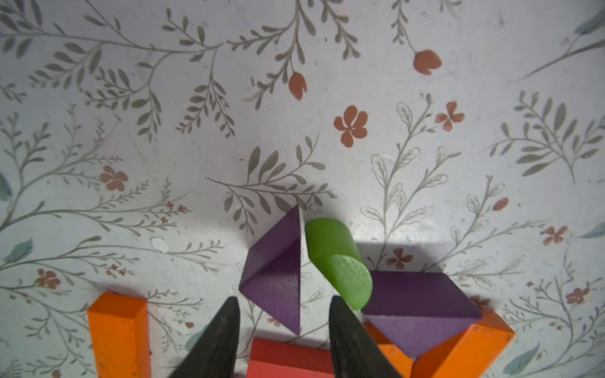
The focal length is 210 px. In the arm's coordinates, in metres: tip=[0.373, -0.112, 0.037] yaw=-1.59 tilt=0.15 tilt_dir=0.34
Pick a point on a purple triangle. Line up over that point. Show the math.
Purple triangle: pixel (278, 277)
Going straight down, the gripper lands at: (288, 297)
Gap right in the picture ≈ -0.005 m
Gap up in the picture ≈ 0.009 m
Picture right, in the arm's axes = (cos(yaw), sin(yaw)) = (cos(-1.59), sin(-1.59)) = (-0.019, -1.000)
Picture up, in the arm's axes = (-sin(yaw), cos(yaw)) = (1.000, -0.019)
Move = gap right × picture right + gap up × picture up = -0.005 × (-0.019, -1.000) + 0.009 × (1.000, -0.019) = (0.009, 0.005) m
Target = tip + move = (0.373, -0.112) + (0.009, 0.005) = (0.382, -0.107) m
Length of the move = √(0.009² + 0.005²) = 0.010 m
Lined up already (within 0.02 m)? 0.010 < 0.02, so yes
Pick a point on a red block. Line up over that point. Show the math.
Red block: pixel (287, 356)
Going straight down, the gripper lands at: (288, 297)
Gap right in the picture ≈ -0.002 m
Gap up in the picture ≈ -0.067 m
Picture right, in the arm's axes = (cos(yaw), sin(yaw)) = (cos(-1.59), sin(-1.59)) = (-0.019, -1.000)
Picture up, in the arm's axes = (-sin(yaw), cos(yaw)) = (1.000, -0.019)
Move = gap right × picture right + gap up × picture up = -0.002 × (-0.019, -1.000) + (-0.067) × (1.000, -0.019) = (-0.067, 0.003) m
Target = tip + move = (0.373, -0.112) + (-0.067, 0.003) = (0.306, -0.109) m
Length of the move = √((-0.067)² + 0.003²) = 0.067 m
Lined up already (within 0.02 m)? 0.067 ≥ 0.02, so no
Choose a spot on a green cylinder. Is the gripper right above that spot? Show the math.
Green cylinder: pixel (337, 259)
Going straight down, the gripper lands at: (288, 297)
Gap right in the picture ≈ 0.022 m
Gap up in the picture ≈ 0.018 m
Picture right, in the arm's axes = (cos(yaw), sin(yaw)) = (cos(-1.59), sin(-1.59)) = (-0.019, -1.000)
Picture up, in the arm's axes = (-sin(yaw), cos(yaw)) = (1.000, -0.019)
Move = gap right × picture right + gap up × picture up = 0.022 × (-0.019, -1.000) + 0.018 × (1.000, -0.019) = (0.018, -0.022) m
Target = tip + move = (0.373, -0.112) + (0.018, -0.022) = (0.391, -0.134) m
Length of the move = √(0.018² + (-0.022)²) = 0.028 m
Lined up (within 0.02 m)? 0.028 ≥ 0.02, so no
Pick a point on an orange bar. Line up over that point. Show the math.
Orange bar: pixel (117, 334)
Going straight down, the gripper lands at: (288, 297)
Gap right in the picture ≈ -0.107 m
Gap up in the picture ≈ -0.045 m
Picture right, in the arm's axes = (cos(yaw), sin(yaw)) = (cos(-1.59), sin(-1.59)) = (-0.019, -1.000)
Picture up, in the arm's axes = (-sin(yaw), cos(yaw)) = (1.000, -0.019)
Move = gap right × picture right + gap up × picture up = -0.107 × (-0.019, -1.000) + (-0.045) × (1.000, -0.019) = (-0.043, 0.108) m
Target = tip + move = (0.373, -0.112) + (-0.043, 0.108) = (0.330, -0.004) m
Length of the move = √((-0.043)² + 0.108²) = 0.116 m
Lined up already (within 0.02 m)? 0.116 ≥ 0.02, so no
